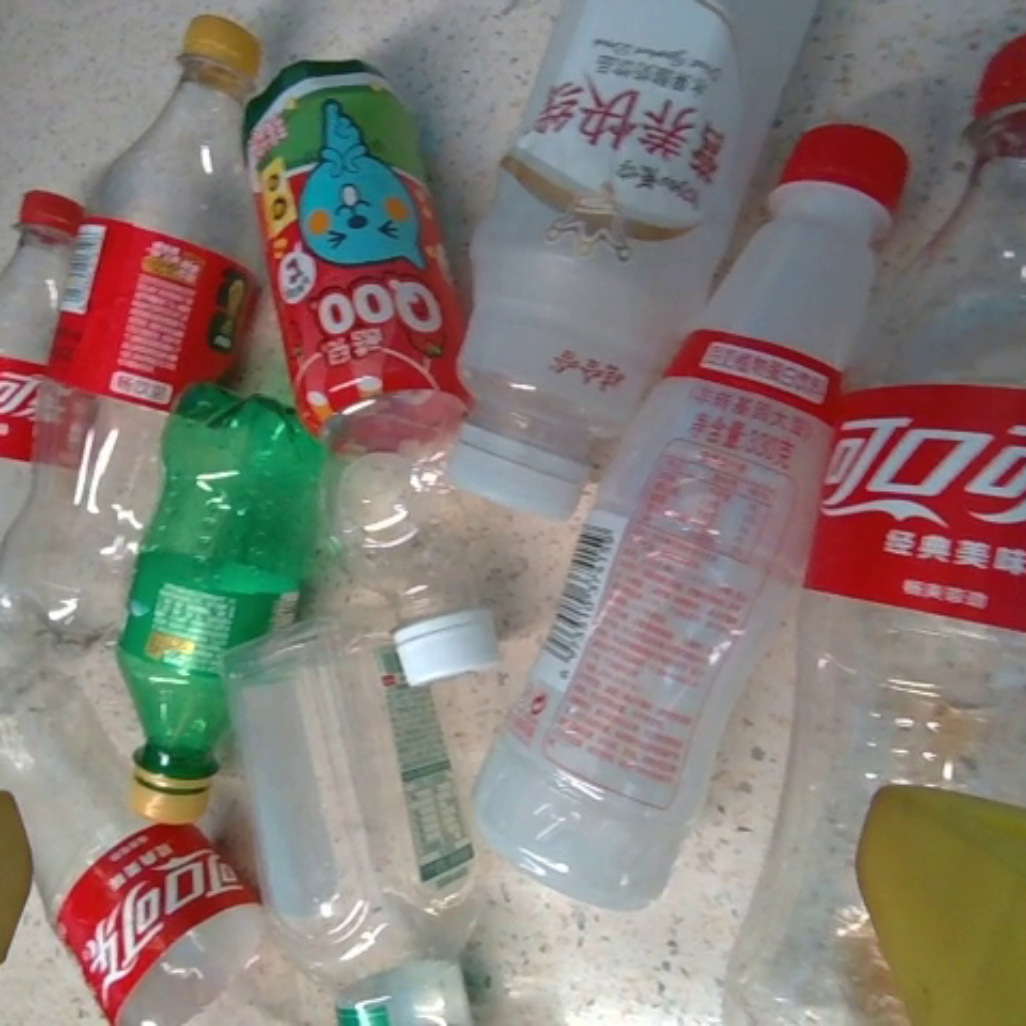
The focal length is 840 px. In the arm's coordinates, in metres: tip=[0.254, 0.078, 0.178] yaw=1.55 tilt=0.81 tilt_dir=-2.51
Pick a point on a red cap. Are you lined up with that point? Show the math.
Red cap: pixel (860, 159)
Spot straight below the gripper: (730, 733)
Error right in the image ≈ 0.039 m
Error up in the image ≈ 0.140 m
Image right, in the arm's axes = (cos(yaw), sin(yaw)) = (cos(1.55), sin(1.55)) = (0.021, 1.000)
Image up, in the arm's axes = (-sin(yaw), cos(yaw)) = (-1.000, 0.021)
Move = error right · image right + error up · image up = 0.039 · (0.021, 1.000) + 0.140 · (-1.000, 0.021) = (-0.139, 0.042) m
Target = tip + move = (0.254, 0.078) + (-0.139, 0.042) = (0.115, 0.120) m
Length of the move = √((-0.139)² + 0.042²) = 0.145 m
Lined up (within 0.02 m)? 0.145 ≥ 0.02, so no
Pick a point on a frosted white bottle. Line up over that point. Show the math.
Frosted white bottle: pixel (603, 236)
Spot straight below the gripper: (730, 733)
Error right in the image ≈ -0.016 m
Error up in the image ≈ 0.121 m
Image right, in the arm's axes = (cos(yaw), sin(yaw)) = (cos(1.55), sin(1.55)) = (0.021, 1.000)
Image up, in the arm's axes = (-sin(yaw), cos(yaw)) = (-1.000, 0.021)
Move = error right · image right + error up · image up = -0.016 · (0.021, 1.000) + 0.121 · (-1.000, 0.021) = (-0.121, -0.013) m
Target = tip + move = (0.254, 0.078) + (-0.121, -0.013) = (0.133, 0.065) m
Length of the move = √((-0.121)² + (-0.013)²) = 0.122 m
Lined up already (within 0.02 m)? 0.122 ≥ 0.02, so no
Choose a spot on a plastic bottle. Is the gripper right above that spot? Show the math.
Plastic bottle: pixel (693, 543)
Spot straight below the gripper: (730, 733)
Error right in the image ≈ -0.002 m
Error up in the image ≈ 0.045 m
Image right, in the arm's axes = (cos(yaw), sin(yaw)) = (cos(1.55), sin(1.55)) = (0.021, 1.000)
Image up, in the arm's axes = (-sin(yaw), cos(yaw)) = (-1.000, 0.021)
Move = error right · image right + error up · image up = -0.002 · (0.021, 1.000) + 0.045 · (-1.000, 0.021) = (-0.045, -0.001) m
Target = tip + move = (0.254, 0.078) + (-0.045, -0.001) = (0.209, 0.077) m
Length of the move = √((-0.045)² + (-0.001)²) = 0.045 m
Lined up (within 0.02 m)? 0.045 ≥ 0.02, so no
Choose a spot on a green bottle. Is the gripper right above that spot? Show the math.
Green bottle: pixel (227, 543)
Spot straight below the gripper: (730, 733)
Error right in the image ≈ -0.162 m
Error up in the image ≈ 0.059 m
Image right, in the arm's axes = (cos(yaw), sin(yaw)) = (cos(1.55), sin(1.55)) = (0.021, 1.000)
Image up, in the arm's axes = (-sin(yaw), cos(yaw)) = (-1.000, 0.021)
Move = error right · image right + error up · image up = -0.162 · (0.021, 1.000) + 0.059 · (-1.000, 0.021) = (-0.062, -0.161) m
Target = tip + move = (0.254, 0.078) + (-0.062, -0.161) = (0.192, -0.083) m
Length of the move = √((-0.062)² + (-0.161)²) = 0.173 m
Lined up (within 0.02 m)? 0.173 ≥ 0.02, so no
